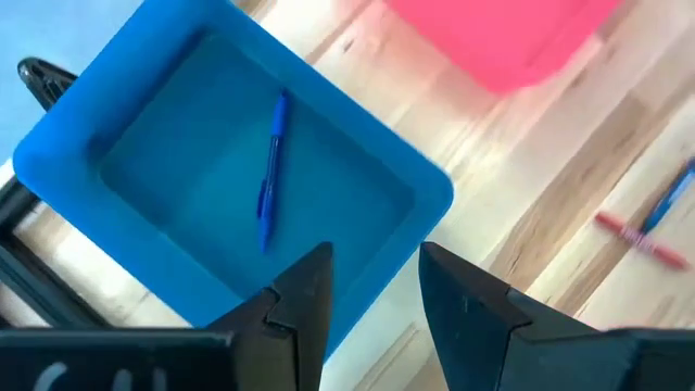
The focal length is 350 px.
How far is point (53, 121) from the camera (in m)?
0.245
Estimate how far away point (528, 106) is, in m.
0.307
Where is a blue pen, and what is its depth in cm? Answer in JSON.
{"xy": [272, 168], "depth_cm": 29.8}
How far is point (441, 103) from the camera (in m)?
0.307
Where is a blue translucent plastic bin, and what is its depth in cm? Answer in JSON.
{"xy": [98, 120], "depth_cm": 27.7}
